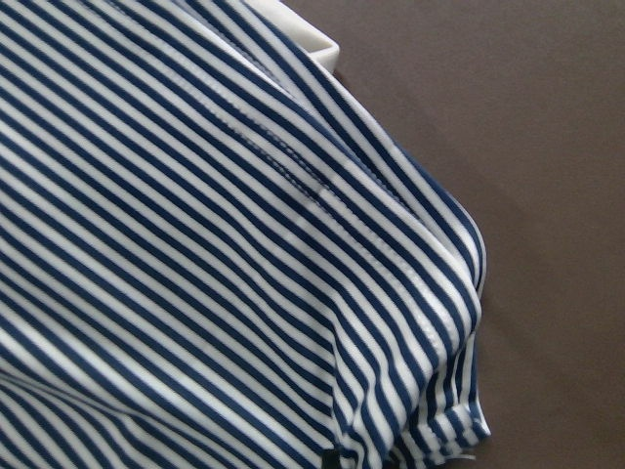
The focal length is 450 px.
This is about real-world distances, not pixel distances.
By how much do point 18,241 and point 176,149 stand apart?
2.63 inches

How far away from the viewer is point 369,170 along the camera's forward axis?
0.561 feet

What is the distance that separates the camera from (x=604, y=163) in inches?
7.05

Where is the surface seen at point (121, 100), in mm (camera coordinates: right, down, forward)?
(-74, -51, 174)

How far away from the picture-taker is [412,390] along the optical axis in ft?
0.50

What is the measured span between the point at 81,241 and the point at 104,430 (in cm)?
7.0

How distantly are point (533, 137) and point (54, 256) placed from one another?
19.0 cm

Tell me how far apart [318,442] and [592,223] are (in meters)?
0.14

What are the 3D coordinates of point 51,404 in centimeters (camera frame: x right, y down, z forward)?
(-9.5, 6.2, 16.3)

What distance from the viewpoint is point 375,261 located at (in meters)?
0.17

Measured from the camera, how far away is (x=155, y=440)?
6.44 inches

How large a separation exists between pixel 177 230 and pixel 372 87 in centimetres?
9.4

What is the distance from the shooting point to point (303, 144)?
0.557ft

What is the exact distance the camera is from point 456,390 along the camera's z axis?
168mm

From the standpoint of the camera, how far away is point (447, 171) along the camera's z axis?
17.6 cm

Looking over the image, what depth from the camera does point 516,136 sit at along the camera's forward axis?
0.585ft

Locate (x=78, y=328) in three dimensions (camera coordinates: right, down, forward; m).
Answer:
(-0.086, 0.035, 0.164)

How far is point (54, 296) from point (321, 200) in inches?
4.14
